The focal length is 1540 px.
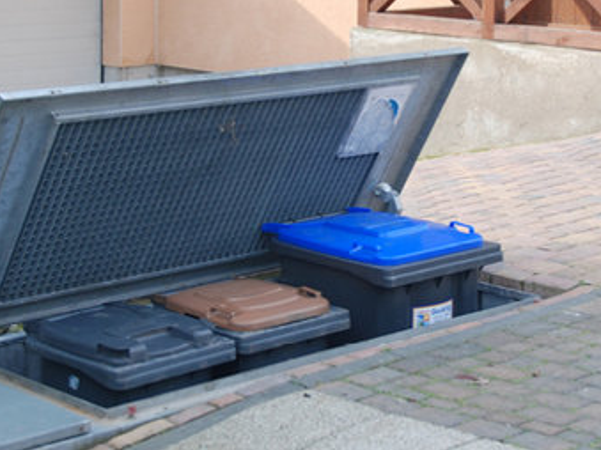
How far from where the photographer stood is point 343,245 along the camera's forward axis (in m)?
6.05

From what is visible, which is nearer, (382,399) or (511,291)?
(382,399)

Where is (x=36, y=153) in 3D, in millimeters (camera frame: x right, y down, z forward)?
(-889, -242, 5216)

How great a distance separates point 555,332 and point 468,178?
11.0 feet

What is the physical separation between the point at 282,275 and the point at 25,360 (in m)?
1.13

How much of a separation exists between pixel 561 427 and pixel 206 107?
1.80 metres

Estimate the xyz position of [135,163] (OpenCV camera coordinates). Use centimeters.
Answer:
(-59, -22, 558)

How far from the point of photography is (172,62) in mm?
16193

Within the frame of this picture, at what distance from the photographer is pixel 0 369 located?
5392 mm

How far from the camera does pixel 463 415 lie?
16.0ft

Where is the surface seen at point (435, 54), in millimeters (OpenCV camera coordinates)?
(564, -716, 6416)

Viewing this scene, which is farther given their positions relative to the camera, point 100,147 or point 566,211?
point 566,211

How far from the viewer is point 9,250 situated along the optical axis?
5447 millimetres

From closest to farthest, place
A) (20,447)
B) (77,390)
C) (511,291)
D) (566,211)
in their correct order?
(20,447), (77,390), (511,291), (566,211)

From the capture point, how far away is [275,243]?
6.26m

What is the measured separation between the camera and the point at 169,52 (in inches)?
638

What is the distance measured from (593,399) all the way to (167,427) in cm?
138

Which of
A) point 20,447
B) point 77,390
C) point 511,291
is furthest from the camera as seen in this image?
point 511,291

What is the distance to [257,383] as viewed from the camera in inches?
207

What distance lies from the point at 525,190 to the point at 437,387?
3596mm

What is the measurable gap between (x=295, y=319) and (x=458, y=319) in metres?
0.68

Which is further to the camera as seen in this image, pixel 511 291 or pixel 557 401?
pixel 511 291

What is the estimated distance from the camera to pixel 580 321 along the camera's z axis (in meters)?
5.91
